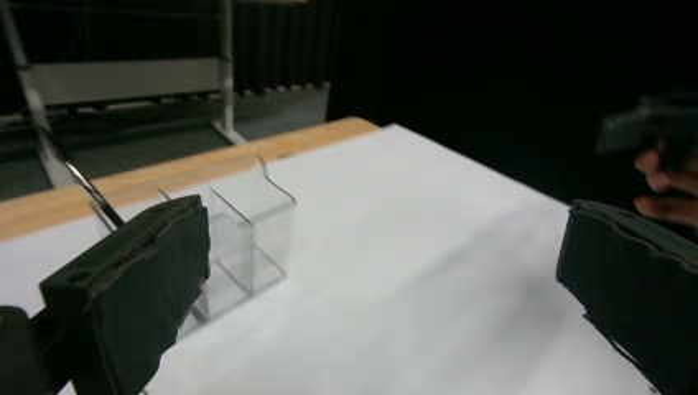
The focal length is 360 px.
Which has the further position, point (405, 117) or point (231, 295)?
point (405, 117)

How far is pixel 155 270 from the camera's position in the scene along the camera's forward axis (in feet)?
0.22

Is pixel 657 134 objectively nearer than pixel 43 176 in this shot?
Yes

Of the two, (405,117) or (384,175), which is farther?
(405,117)

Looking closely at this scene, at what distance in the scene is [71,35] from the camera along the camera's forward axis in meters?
1.52

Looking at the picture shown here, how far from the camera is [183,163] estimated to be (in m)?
0.51

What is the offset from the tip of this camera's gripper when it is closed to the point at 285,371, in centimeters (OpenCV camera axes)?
(-5.6, 12.0, 14.7)

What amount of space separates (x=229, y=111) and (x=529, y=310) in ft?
5.61

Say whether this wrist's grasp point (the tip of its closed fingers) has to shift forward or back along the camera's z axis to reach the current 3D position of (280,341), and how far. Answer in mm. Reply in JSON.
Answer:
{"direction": "forward", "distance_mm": 167}

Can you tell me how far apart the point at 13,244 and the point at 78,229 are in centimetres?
4.6

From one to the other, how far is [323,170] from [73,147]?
5.220ft

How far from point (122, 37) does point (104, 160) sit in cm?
59.7

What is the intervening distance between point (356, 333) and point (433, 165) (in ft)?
1.17

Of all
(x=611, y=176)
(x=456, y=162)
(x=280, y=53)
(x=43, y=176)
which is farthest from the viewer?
(x=280, y=53)

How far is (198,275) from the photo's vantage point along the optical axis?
8.3 centimetres

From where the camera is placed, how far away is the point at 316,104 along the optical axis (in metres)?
2.47

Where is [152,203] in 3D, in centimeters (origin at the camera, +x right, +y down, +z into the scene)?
(-14.3, 0.4, 25.9)

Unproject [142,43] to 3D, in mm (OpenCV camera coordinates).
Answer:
(-1000, -746, 1713)

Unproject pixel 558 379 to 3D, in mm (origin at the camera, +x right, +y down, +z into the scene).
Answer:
(174, 151, 294)

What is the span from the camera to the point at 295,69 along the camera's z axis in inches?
99.53

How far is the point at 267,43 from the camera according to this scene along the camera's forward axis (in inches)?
89.06

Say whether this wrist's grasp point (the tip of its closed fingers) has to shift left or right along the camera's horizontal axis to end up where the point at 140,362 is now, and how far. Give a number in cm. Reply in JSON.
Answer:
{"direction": "left", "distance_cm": 4.6}

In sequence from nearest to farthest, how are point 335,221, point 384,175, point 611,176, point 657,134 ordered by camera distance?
1. point 657,134
2. point 335,221
3. point 384,175
4. point 611,176

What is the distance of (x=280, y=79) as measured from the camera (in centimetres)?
248.4

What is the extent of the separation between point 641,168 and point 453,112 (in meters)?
1.11

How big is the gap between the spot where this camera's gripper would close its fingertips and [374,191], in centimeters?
37.5

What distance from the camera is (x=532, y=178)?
1.20 meters
